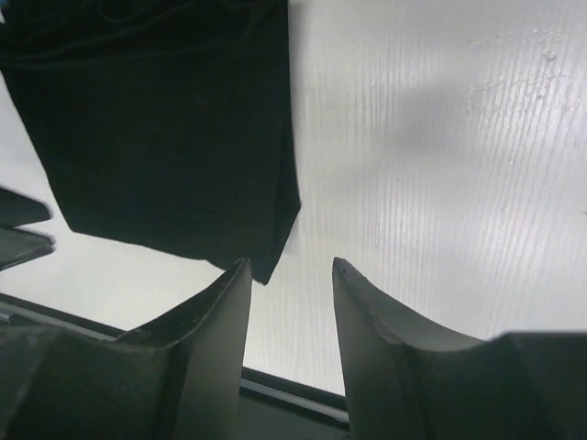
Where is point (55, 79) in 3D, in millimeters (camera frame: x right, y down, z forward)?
(-196, -121, 299)

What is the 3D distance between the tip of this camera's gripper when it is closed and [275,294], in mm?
155

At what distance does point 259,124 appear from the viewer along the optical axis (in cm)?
24.4

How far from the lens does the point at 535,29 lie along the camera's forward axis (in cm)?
17.1

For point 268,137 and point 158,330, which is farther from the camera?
point 268,137

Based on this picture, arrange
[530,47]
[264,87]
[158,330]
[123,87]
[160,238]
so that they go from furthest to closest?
1. [160,238]
2. [123,87]
3. [264,87]
4. [530,47]
5. [158,330]

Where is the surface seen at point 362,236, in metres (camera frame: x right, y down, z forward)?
(0.051, 0.009, 0.246)

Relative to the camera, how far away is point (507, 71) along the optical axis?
0.180 metres

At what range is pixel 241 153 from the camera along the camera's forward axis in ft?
0.844

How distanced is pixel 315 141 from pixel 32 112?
26.8 centimetres

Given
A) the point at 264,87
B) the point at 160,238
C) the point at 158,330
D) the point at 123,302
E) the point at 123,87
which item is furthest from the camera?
the point at 123,302

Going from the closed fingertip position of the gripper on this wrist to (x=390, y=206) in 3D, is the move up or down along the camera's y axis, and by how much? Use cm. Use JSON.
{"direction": "up", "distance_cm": 2.8}

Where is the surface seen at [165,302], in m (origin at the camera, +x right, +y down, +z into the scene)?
(-0.123, 0.079, 0.355)

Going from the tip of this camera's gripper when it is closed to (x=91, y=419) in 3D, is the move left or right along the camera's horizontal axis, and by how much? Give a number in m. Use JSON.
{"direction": "left", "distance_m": 0.021}

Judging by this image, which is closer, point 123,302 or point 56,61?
point 56,61

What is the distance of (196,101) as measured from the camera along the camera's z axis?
0.257 m

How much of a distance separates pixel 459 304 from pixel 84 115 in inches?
12.96

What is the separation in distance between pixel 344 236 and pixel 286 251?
5.0 centimetres

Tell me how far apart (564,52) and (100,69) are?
12.01 inches

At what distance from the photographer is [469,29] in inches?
7.13

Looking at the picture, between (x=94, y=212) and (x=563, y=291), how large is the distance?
37.9 centimetres

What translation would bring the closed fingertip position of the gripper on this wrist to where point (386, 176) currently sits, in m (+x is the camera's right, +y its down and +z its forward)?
(0.063, -0.047, 0.075)

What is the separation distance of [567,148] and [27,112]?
41.3 centimetres

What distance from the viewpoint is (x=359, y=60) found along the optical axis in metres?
0.206

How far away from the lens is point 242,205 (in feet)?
0.894

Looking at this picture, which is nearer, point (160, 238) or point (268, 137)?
point (268, 137)

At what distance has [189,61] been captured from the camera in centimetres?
24.8
